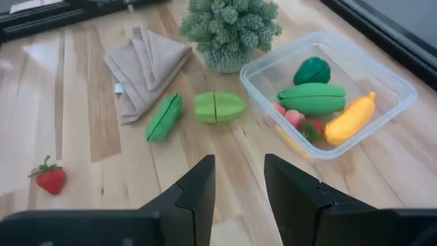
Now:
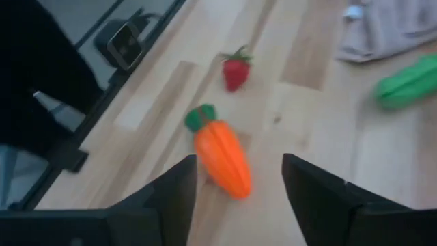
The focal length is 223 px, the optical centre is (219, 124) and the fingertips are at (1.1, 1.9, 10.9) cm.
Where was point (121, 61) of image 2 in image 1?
out of view
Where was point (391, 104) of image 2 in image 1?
[157, 141]
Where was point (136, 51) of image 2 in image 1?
out of view
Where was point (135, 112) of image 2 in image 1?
out of view
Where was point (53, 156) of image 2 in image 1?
out of view
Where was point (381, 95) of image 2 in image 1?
[147, 140]
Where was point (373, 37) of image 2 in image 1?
[132, 103]
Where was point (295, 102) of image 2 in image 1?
[109, 171]
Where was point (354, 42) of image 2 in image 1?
[125, 110]
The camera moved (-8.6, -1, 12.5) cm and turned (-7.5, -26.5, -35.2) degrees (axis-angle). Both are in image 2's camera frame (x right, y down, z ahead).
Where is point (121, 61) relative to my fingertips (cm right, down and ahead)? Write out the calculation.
In image 1: out of view, so can't triangulate
Depth by eye ≈ 27.1 cm
Right of the camera ≈ -12.1 cm
Down from the camera ≈ -7.8 cm
From the fingertips = (right, down, depth) − fingertips = (-12.1, -7.8, 27.1) − (1.1, 1.9, 10.9) = (-13.2, -9.7, 16.2) cm
Between the fingers? no
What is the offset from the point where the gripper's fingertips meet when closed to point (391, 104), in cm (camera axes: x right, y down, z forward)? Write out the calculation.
In image 1: (157, 141)
Lens distortion: small
With the camera's turn undone = (157, 141) rotated by (7.5, 26.5, 35.2) degrees = (266, 106)
Parallax in x = 266 − 391 = -125 px
Pixels from centre = 266 − 219 = 47 px
Depth = (focal length × move right − pixels from centre × move ahead) / parallax = (223 × (-8.6) − 47 × 12.5) / (-125) = (-1917.8 − 587.5) / (-125) = -2505.3 / (-125) = 20.0 cm
Right of the camera ≈ 15.7 cm
Down from the camera ≈ -1.8 cm
From the fingertips = (right, down, depth) − fingertips = (15.7, -1.8, 20.0) − (1.1, 1.9, 10.9) = (14.6, -3.7, 9.1) cm
Between the fingers? no
